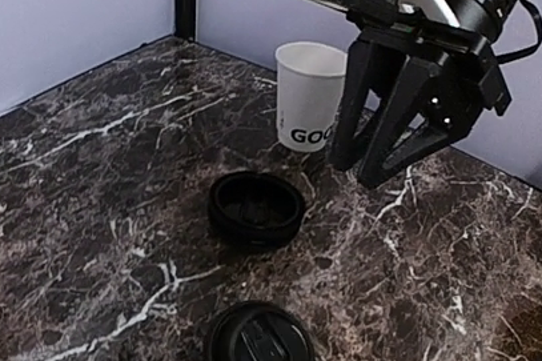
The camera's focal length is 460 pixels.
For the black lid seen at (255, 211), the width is 86 millimetres.
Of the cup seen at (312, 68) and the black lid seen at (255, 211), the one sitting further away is the cup.
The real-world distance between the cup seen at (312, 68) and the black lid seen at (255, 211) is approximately 185 millimetres.
